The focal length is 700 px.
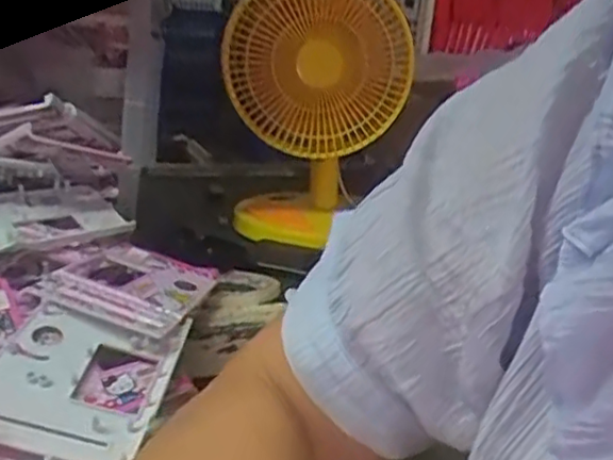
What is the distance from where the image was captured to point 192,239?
0.815 metres

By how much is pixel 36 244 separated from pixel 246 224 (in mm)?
297

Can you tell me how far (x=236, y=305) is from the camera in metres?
0.668

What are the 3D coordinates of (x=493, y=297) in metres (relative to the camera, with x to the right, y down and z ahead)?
(0.068, 0.024, 0.250)

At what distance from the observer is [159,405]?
494 mm

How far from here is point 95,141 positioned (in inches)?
31.99

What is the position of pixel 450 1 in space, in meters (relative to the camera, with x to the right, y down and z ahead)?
(0.435, -0.689, 2.078)

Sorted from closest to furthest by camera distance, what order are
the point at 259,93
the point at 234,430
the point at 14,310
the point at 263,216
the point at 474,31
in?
1. the point at 234,430
2. the point at 14,310
3. the point at 259,93
4. the point at 263,216
5. the point at 474,31

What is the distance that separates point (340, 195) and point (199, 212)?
19.2cm

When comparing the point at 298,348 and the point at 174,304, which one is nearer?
the point at 298,348

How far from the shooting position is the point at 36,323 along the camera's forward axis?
1.747 feet

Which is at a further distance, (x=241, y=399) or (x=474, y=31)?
(x=474, y=31)

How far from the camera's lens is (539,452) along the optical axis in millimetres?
245

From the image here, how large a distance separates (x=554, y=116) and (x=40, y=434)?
37.1cm

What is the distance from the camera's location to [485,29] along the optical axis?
7.399ft

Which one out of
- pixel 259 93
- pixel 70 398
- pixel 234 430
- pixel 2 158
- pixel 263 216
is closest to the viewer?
pixel 234 430

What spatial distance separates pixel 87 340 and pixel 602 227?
1.338 feet

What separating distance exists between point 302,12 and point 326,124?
0.419 feet

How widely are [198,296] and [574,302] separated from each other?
1.407 feet

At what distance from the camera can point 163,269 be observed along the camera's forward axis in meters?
0.634

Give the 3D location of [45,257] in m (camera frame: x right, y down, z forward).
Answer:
(-0.237, 0.025, 0.650)

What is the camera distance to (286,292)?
69.0 centimetres
